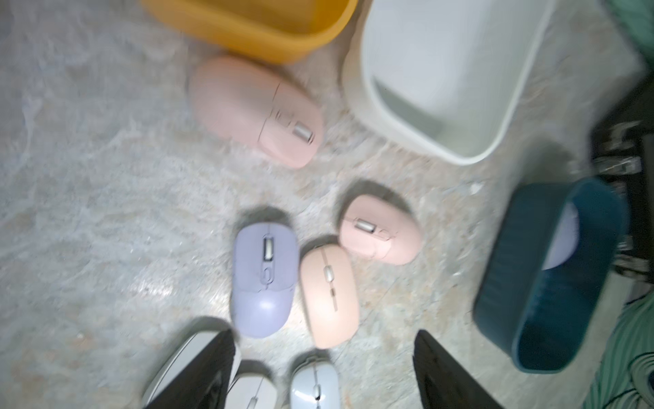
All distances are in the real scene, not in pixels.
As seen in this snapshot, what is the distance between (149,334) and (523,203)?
0.452m

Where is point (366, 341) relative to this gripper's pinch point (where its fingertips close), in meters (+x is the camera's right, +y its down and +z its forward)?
(0.054, 0.103, 0.188)

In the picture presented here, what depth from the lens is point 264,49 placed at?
0.157 meters

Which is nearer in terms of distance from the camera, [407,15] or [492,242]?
[407,15]

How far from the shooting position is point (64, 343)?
0.599 feet

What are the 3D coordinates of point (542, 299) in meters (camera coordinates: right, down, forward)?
(0.366, 0.140, 0.380)

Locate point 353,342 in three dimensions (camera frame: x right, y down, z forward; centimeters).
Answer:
(3.7, 15.1, 27.7)

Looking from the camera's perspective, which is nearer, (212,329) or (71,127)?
(71,127)

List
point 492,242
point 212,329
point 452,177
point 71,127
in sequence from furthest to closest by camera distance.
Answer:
point 492,242, point 452,177, point 212,329, point 71,127

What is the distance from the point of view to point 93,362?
0.191 m

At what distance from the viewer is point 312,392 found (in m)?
0.244

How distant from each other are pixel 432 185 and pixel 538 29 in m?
0.158

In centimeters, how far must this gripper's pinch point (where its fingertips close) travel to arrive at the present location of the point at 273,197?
14.6

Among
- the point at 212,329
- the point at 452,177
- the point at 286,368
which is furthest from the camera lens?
the point at 452,177

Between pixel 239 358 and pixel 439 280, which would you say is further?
pixel 439 280

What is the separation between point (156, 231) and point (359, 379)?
27.8cm

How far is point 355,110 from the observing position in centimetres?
20.8

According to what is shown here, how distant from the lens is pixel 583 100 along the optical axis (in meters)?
0.346

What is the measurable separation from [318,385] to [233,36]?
0.995 feet

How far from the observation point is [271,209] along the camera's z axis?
221 mm

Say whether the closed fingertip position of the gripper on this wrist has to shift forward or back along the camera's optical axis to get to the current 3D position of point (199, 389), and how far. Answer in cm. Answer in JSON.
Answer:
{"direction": "back", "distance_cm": 2.7}

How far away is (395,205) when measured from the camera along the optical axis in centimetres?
26.5

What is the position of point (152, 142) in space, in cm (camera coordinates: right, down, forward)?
(-13.5, -4.9, 18.1)

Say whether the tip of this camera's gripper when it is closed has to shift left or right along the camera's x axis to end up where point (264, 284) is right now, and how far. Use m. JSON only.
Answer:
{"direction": "left", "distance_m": 0.049}

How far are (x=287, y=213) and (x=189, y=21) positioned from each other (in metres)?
0.149

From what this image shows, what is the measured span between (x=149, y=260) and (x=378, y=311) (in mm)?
245

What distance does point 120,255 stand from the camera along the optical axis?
18.6 centimetres
